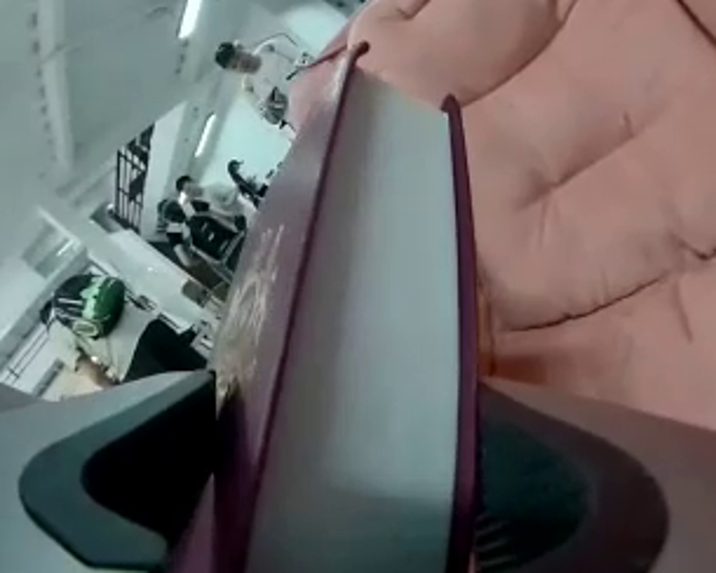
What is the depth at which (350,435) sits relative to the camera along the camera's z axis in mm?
72

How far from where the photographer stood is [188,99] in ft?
12.718

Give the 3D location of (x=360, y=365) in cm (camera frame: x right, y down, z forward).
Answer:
(0.1, 1.6, 7.4)

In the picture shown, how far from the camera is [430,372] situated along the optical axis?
7.7 cm

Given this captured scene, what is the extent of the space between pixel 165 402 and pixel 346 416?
3.9 centimetres

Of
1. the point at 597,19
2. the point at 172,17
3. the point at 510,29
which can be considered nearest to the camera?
the point at 597,19

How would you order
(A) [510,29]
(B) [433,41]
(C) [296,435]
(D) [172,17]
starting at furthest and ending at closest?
(D) [172,17] > (B) [433,41] > (A) [510,29] > (C) [296,435]

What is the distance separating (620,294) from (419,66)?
34.6cm

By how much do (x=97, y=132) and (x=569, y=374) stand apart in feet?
14.396

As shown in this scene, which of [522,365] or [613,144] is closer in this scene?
[613,144]

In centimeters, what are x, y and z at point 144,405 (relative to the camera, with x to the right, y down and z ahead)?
(-4.5, 2.7, 6.9)

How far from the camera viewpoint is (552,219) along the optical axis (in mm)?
360

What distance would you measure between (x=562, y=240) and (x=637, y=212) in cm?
8.3

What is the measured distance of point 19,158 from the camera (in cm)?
216.4

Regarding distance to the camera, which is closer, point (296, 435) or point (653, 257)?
point (296, 435)

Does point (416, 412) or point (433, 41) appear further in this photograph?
point (433, 41)

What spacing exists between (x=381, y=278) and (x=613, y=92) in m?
0.362

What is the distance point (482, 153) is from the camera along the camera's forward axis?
1.279ft

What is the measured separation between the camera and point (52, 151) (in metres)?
2.544

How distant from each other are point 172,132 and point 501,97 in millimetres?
4930

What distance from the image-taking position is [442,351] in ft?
0.256

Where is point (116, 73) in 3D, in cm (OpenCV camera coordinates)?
(-238.7, -197.3, 257.1)

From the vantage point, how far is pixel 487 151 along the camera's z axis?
38.6 centimetres
